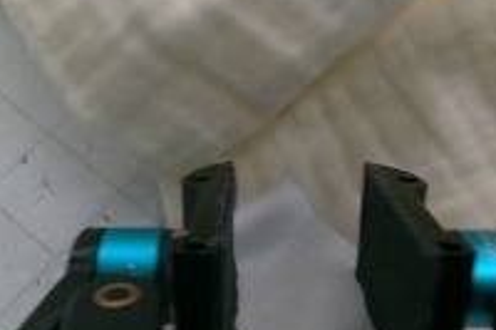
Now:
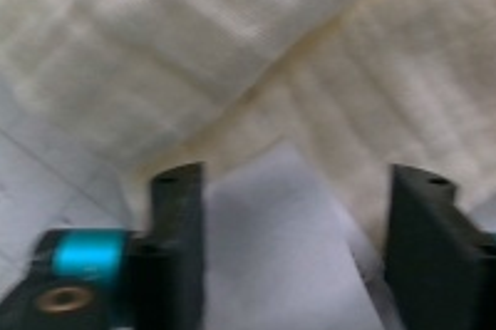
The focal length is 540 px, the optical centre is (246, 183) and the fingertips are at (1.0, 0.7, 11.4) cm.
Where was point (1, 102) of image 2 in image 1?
[48, 106]
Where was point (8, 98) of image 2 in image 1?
[58, 103]
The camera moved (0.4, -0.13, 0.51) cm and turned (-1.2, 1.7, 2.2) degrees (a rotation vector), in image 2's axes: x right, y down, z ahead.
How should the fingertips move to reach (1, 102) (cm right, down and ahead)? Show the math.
Match in image 1: (48, 106)
Lens distortion: small
With the camera's turn undone = (48, 106) rotated by (1.2, -1.7, -2.2) degrees = (26, 102)
Disparity in x = 26 - 1 = 25 px
Pixels from centre = 26 - 246 = -220 px
Depth = (focal length * move right - pixels from centre * move ahead) / disparity = (540 * 0.4 - (-220) * 0.51) / 25 = (216 - (-112.2)) / 25 = 328.2 / 25 = 13.1 cm
Right of the camera = (x - centre x) * depth / focal length = (1 - 246) * 13.1 / 540 = -5.9 cm
Down from the camera = (y - centre y) * depth / focal length = (102 - 183) * 13.1 / 540 = -2.0 cm
From the fingertips = (right, down, depth) - fingertips = (-5.9, -2.0, 13.1) - (1.0, 0.7, 11.4) = (-6.9, -2.7, 1.7) cm
Between the fingers? no
